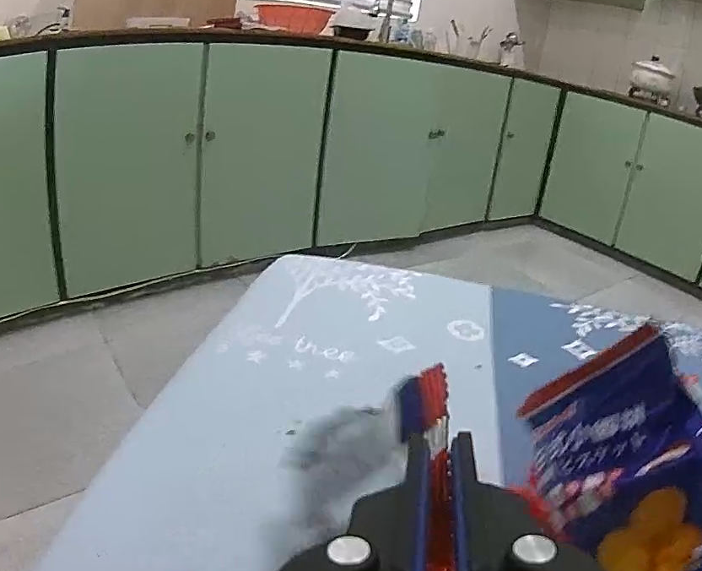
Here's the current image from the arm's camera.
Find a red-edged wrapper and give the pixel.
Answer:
column 428, row 400
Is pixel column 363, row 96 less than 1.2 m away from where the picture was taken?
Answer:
no
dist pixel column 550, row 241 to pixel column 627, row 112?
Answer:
Best guess: 0.8 m.
